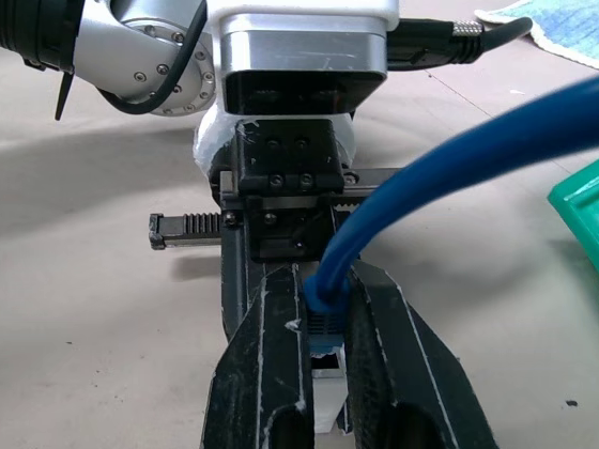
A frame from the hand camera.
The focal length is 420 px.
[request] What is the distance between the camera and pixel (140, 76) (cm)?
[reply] 18.1 cm from the camera.
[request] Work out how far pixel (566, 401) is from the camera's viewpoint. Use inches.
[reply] I'd estimate 5.7 in.
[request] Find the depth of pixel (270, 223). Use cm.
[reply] 13.3 cm or so.
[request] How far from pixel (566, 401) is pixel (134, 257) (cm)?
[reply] My estimate is 17.0 cm.
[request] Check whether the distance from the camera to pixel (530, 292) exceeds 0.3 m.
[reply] no
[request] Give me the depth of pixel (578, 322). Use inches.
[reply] About 6.6 in from the camera.
